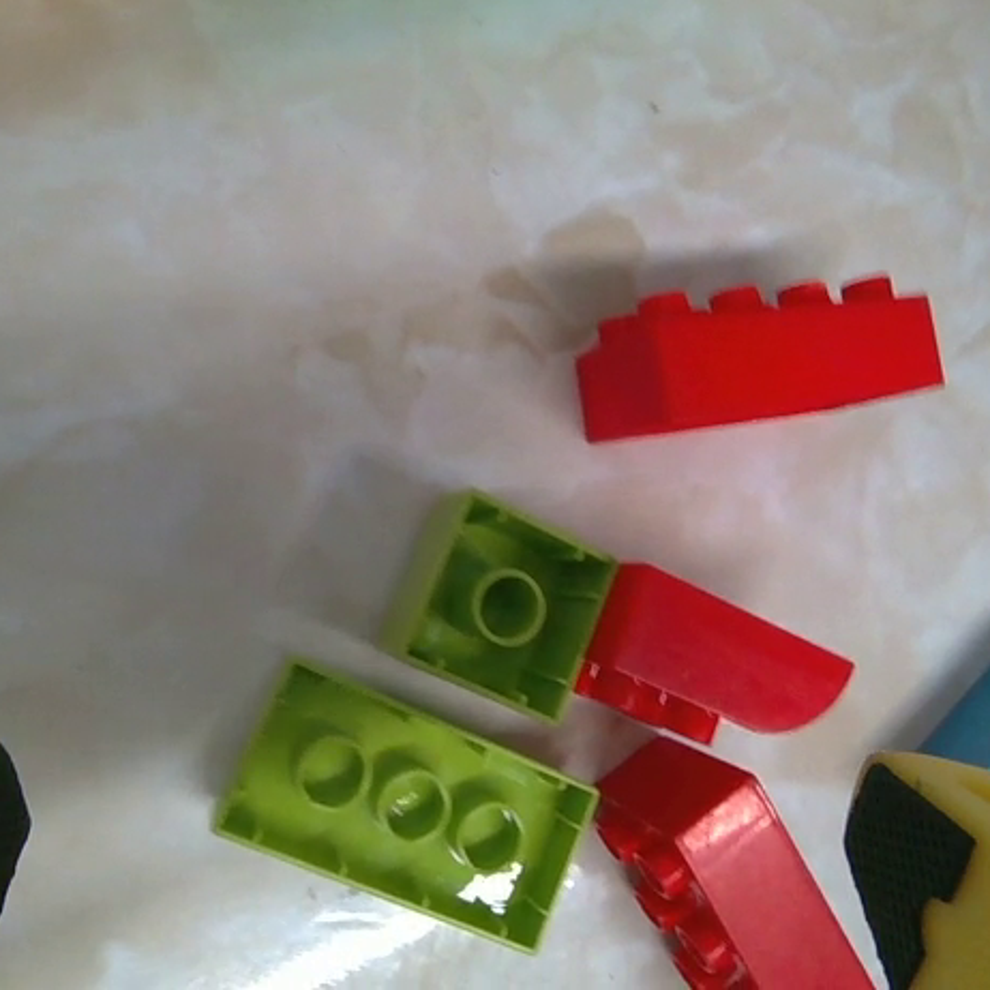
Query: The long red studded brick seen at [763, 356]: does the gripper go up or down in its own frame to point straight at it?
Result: up
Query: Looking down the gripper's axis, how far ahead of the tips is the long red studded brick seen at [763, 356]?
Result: 8.0 cm
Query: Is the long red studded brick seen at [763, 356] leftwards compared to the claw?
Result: no
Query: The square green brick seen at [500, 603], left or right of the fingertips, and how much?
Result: 1.2 cm to the right
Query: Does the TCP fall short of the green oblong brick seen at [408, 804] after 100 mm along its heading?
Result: no
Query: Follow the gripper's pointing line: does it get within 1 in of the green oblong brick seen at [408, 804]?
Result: no
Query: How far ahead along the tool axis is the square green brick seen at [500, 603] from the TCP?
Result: 5.7 cm
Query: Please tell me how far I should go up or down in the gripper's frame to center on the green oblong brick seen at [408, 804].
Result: 4.7 cm down
